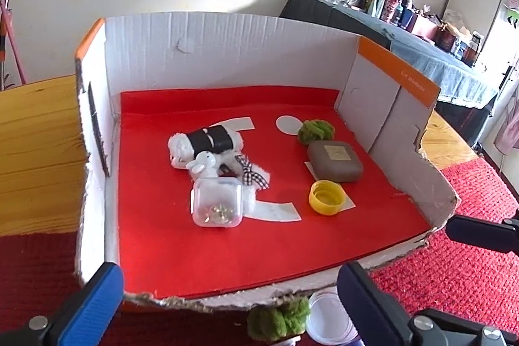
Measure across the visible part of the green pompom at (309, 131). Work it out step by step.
Real span: about 3.9 cm
Opposite edges: (296, 135), (333, 126)
Span in pixels = sqrt((333 - 296)^2 + (135 - 126)^2) = 38 px
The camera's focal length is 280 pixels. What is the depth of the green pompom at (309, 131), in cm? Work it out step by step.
Distance = focal length * real span / span in pixels = 280 * 3.9 / 38 = 28.7 cm
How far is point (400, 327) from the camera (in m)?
0.065
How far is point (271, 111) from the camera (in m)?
0.309
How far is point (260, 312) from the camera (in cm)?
14.3
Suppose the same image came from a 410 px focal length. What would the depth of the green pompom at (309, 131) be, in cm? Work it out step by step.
Distance = focal length * real span / span in pixels = 410 * 3.9 / 38 = 42.1 cm
